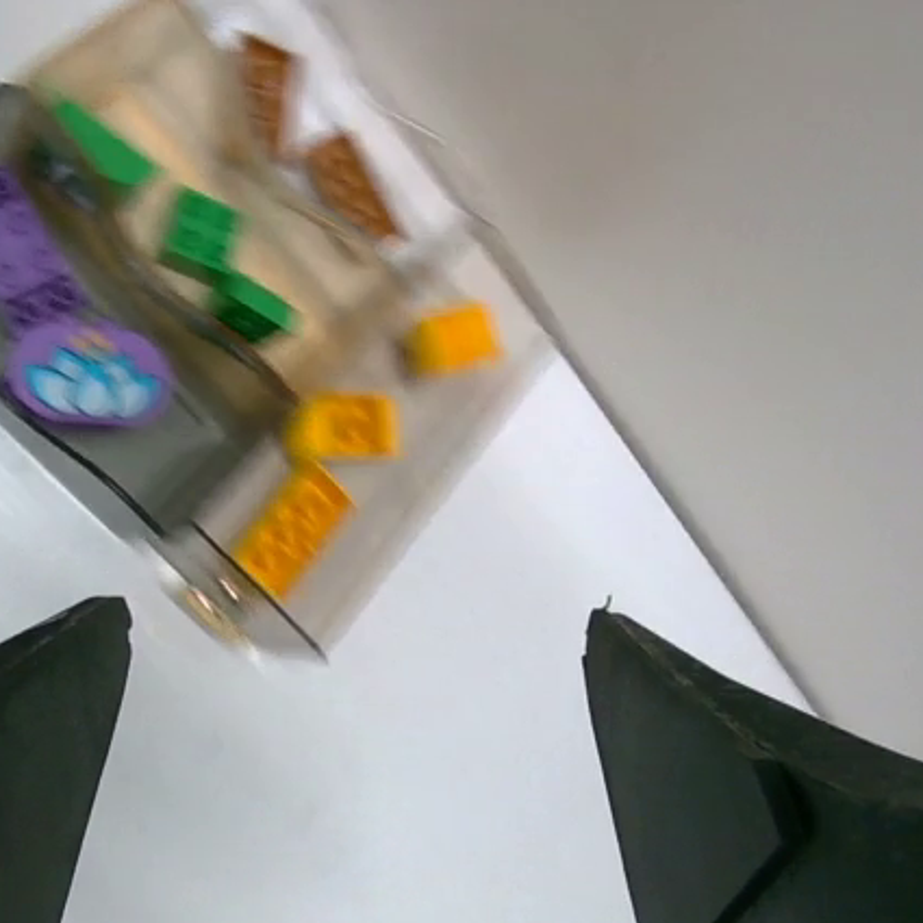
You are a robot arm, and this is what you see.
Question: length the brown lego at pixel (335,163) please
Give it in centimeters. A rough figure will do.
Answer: 5

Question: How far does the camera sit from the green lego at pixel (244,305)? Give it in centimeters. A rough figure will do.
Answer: 36

